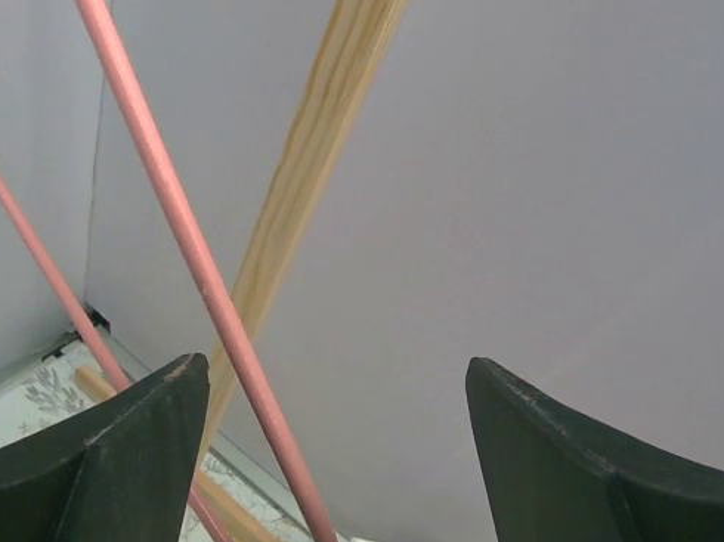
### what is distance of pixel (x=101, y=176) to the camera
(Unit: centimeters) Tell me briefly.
Depth: 48.7cm.

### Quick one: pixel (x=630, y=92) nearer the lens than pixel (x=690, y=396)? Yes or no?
yes

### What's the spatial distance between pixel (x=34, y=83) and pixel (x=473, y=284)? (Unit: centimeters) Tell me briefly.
Somewhere around 31.8cm.

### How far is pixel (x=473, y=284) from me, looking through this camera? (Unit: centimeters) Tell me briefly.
It's roughly 36.6cm from the lens.

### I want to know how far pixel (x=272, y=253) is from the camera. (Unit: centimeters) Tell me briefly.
Approximately 31.1cm.

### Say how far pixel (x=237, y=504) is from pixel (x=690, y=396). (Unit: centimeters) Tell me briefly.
I get 37.4cm.

